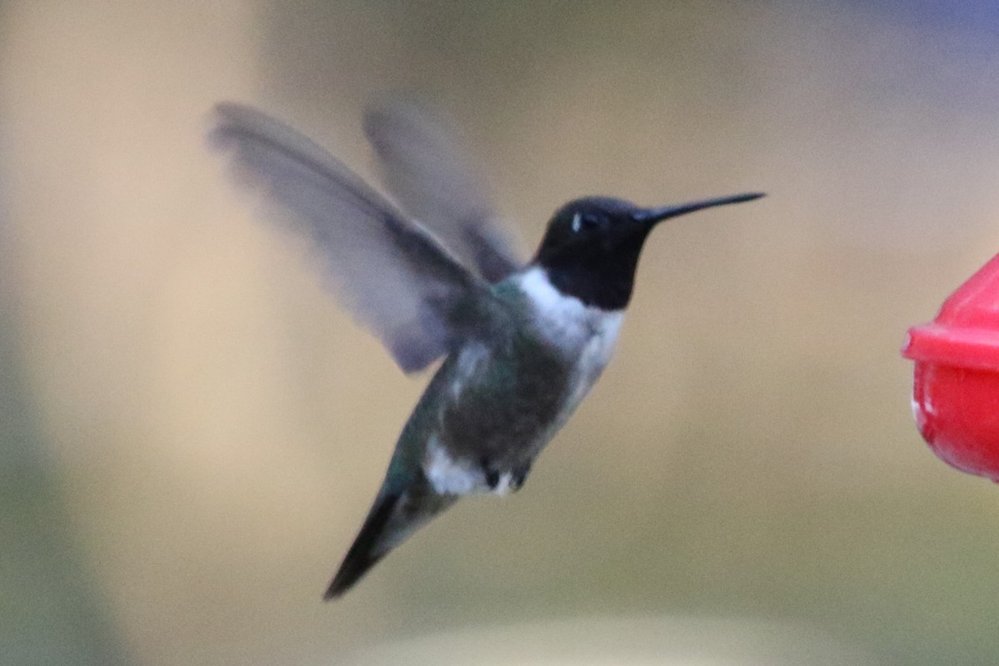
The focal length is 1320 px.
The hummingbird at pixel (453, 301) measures 6.6 centimetres across.
